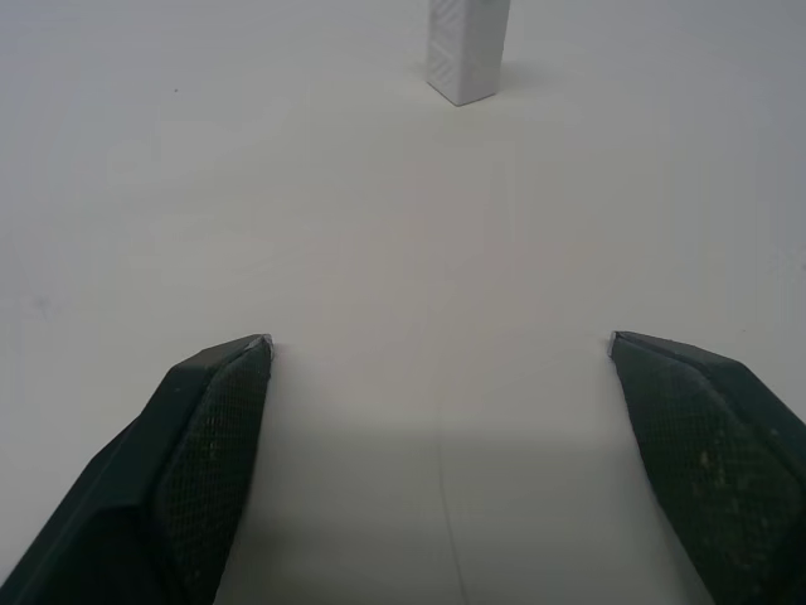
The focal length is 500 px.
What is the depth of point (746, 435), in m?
0.06
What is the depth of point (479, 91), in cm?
16.2
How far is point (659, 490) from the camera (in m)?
0.08
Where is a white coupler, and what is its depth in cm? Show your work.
Position in the image: (466, 52)
Opposite edges: (426, 51), (502, 53)
Size in pixels = sqrt((502 - 426)^2 + (53 - 51)^2) = 76 px
Physical size: about 2.4 cm
Distance from the camera = focal length * physical size / size in pixels = 500 * 2.4 / 76 = 15.8 cm
